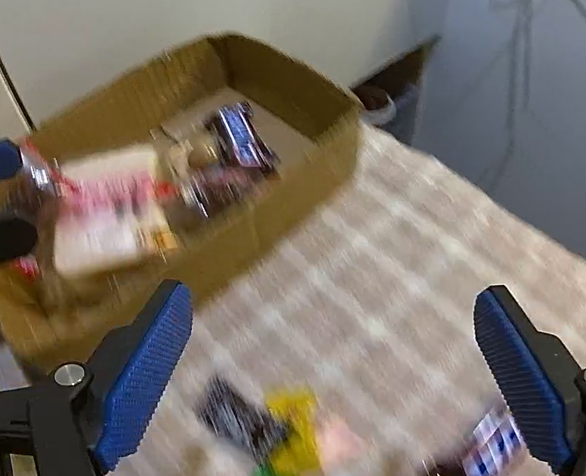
**Question:** In this picture, how far from the camera is the point at (x=469, y=435)? No need to be exact.
**Answer:** 203 millimeters

**Question:** In this picture, how far from the camera is the point at (x=452, y=6)? No need to be exact.
**Answer:** 601 millimeters

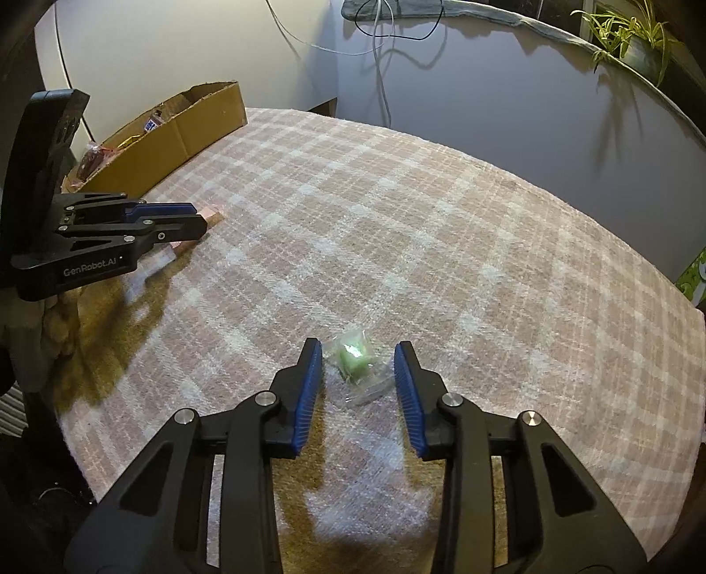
**Question:** In this picture, how far from the camera is the point at (x=146, y=316)? No need to be exact.
**Answer:** 141 millimeters

**Question:** In this picture, how far from the camera is the point at (x=474, y=345)? No need to be exact.
**Answer:** 127 millimeters

